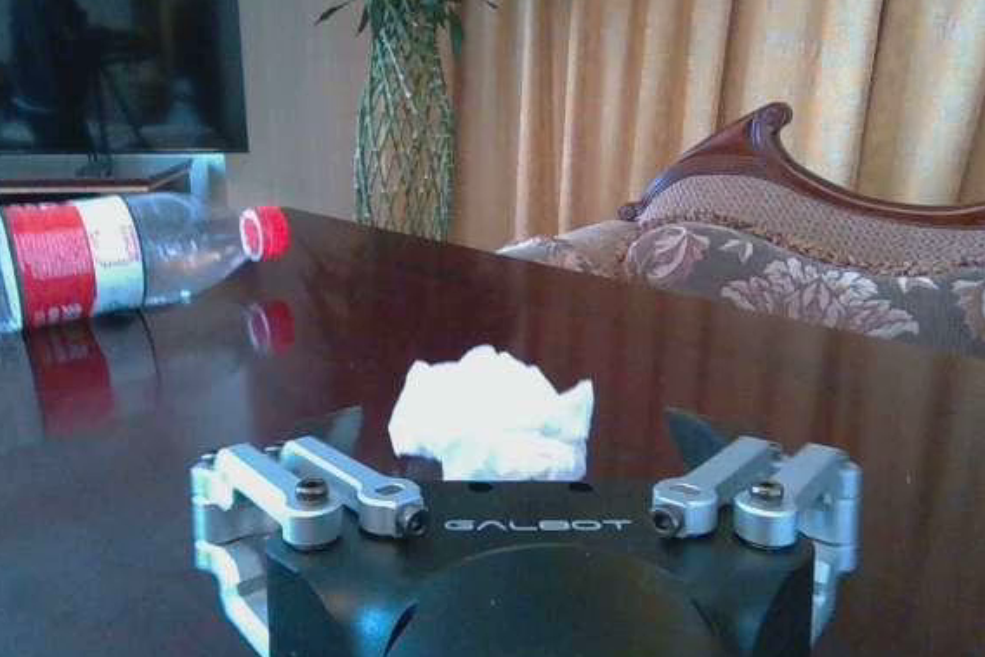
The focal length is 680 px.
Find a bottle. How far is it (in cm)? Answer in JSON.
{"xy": [16, 266], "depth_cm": 32.3}
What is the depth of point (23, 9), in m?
1.906
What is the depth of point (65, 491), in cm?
21.1
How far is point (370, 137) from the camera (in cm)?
202.9
